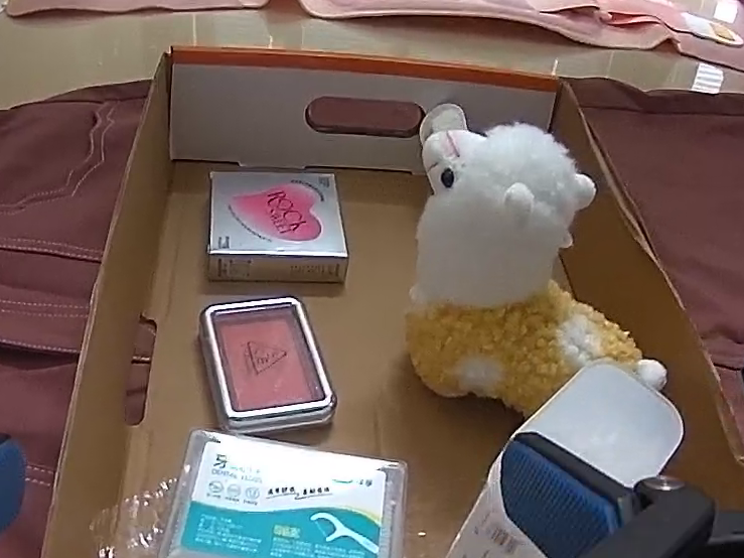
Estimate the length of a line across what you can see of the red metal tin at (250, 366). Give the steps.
Real size: about 5.0 cm
Opposite edges: (205, 372), (321, 358)
Size in the image = sqrt((321 - 205)^2 + (372 - 358)^2) = 117 px
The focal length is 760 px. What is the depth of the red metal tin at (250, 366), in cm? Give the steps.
Depth = focal length * real size / size in the image = 760 * 5.0 / 117 = 32.5 cm
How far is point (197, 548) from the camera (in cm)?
23.8
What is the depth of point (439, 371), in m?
0.304
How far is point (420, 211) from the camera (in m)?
0.418
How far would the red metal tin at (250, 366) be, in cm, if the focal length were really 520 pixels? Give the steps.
Depth = focal length * real size / size in the image = 520 * 5.0 / 117 = 22.2 cm
